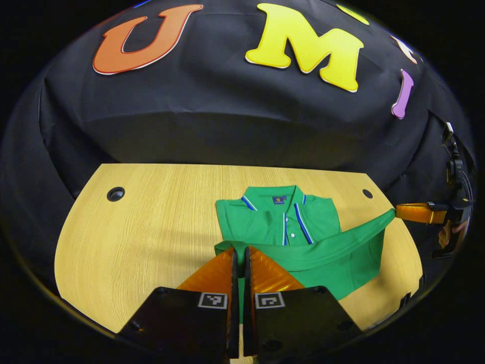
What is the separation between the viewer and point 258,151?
46.2 centimetres

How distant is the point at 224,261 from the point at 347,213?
41.5 centimetres

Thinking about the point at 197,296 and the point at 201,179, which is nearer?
the point at 197,296

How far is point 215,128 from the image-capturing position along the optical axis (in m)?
0.388

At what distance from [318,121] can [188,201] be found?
0.423 meters

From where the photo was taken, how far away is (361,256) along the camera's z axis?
24.5 cm

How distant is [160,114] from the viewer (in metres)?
0.331

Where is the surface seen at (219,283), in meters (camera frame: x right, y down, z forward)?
(-0.014, 0.071, 0.081)

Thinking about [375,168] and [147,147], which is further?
[375,168]

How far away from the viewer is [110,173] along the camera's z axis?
0.364m

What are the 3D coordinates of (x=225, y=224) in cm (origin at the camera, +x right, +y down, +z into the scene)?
(-3.4, 9.5, 31.0)

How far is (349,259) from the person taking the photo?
24.4 cm

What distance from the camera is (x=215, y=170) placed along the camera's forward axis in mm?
455

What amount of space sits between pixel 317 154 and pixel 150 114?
517mm

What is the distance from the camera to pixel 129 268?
0.640 ft

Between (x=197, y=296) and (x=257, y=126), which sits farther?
(x=257, y=126)

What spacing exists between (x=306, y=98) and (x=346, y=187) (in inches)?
14.25
